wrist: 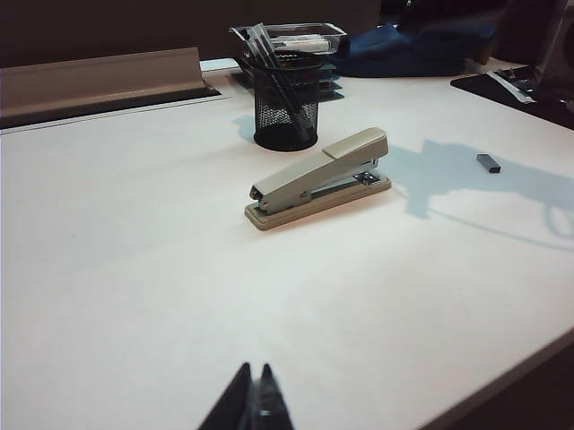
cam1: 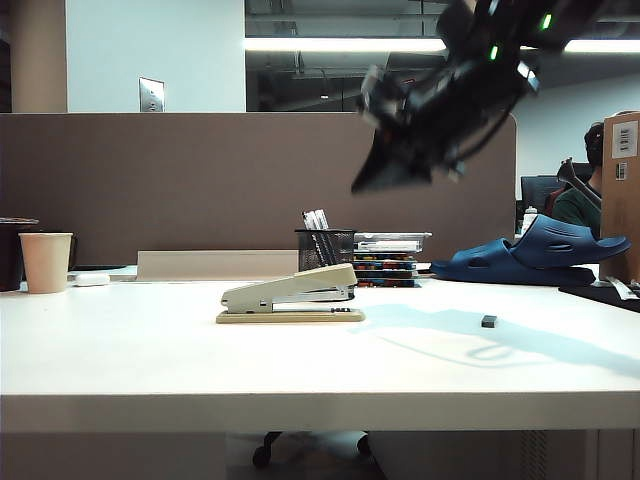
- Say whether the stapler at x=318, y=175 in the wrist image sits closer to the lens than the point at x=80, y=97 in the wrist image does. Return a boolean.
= true
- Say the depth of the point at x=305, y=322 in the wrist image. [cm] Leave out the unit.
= 28.2
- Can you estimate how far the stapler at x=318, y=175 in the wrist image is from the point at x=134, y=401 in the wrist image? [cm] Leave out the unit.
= 23.4
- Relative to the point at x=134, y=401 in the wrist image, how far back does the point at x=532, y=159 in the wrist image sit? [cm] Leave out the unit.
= 25.6
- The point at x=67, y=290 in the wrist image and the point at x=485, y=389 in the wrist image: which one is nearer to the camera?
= point at x=485, y=389 in the wrist image
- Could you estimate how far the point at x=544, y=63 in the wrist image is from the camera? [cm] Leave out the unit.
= 68.1
